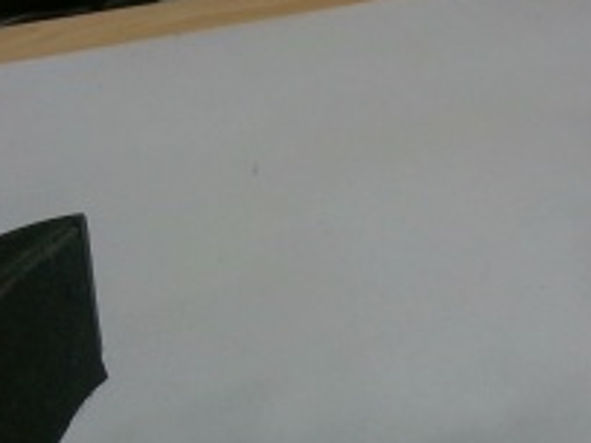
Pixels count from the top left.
(1) Quick check: how far is pixel column 257, row 298 from pixel column 455, row 359? Answer in mm. Use a full sentence.
Solution: Going straight from pixel column 257, row 298 to pixel column 455, row 359 covers 75 millimetres.
(2) checking depth order, pixel column 455, row 359 or pixel column 298, row 161 nearer the camera? Use a full sentence.
Solution: Of pixel column 455, row 359 and pixel column 298, row 161, the one in front from the camera's view is pixel column 455, row 359.
(3) What's the distance to pixel column 97, row 234 from the camera position? Answer in mm. Use a full sentence.
Solution: Pixel column 97, row 234 lies at roughly 268 millimetres from the camera.
(4) Compute the depth of pixel column 423, row 237 in camera coordinates. Answer in mm. Use a full sentence.
Solution: Measured from the camera, pixel column 423, row 237 is 259 millimetres away.
(5) What is the distance between pixel column 423, row 237 and pixel column 298, row 161, measured point to point? Answer in mm. Use a full sentence.
Solution: A straight line from pixel column 423, row 237 to pixel column 298, row 161 would be 75 millimetres long.
(6) Farther one, pixel column 257, row 298 or pixel column 1, row 161? Use a full sentence.
Solution: Comparing pixel column 1, row 161 and pixel column 257, row 298, the more distant object is pixel column 1, row 161.
